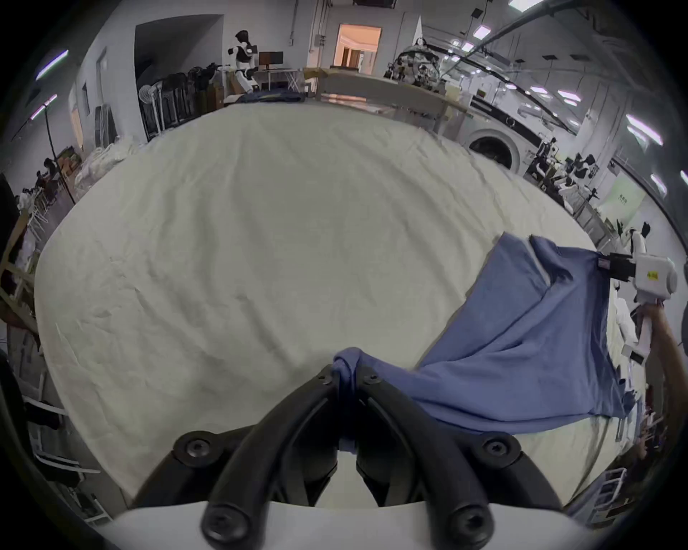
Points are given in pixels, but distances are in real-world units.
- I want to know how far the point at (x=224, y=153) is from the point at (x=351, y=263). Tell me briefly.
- Just about 12.0 inches.
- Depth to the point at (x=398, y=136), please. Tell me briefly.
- Somewhere near 18.2 inches.
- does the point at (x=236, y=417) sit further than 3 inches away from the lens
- Yes.
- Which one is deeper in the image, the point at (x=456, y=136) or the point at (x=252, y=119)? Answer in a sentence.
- That's the point at (x=456, y=136).
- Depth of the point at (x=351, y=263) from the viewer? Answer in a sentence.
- The point at (x=351, y=263) sits about 7.6 inches away.
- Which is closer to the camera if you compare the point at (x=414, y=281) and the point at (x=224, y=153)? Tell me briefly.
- Closer: the point at (x=414, y=281)
